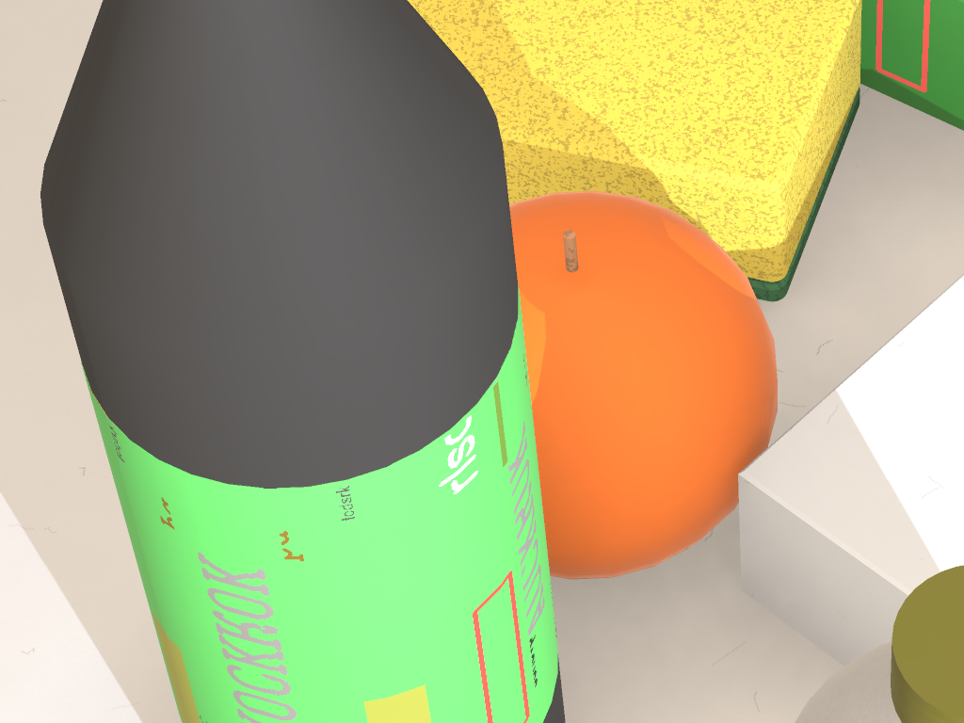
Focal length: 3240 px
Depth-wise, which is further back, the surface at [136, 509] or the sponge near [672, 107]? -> It's the sponge near [672, 107].
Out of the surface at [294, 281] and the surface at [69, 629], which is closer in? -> The surface at [294, 281], it seems.
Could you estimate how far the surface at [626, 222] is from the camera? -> Somewhere near 66.4 centimetres.
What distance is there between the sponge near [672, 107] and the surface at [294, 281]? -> Approximately 24.6 centimetres.
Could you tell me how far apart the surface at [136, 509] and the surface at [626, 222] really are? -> It comes to 14.6 centimetres.
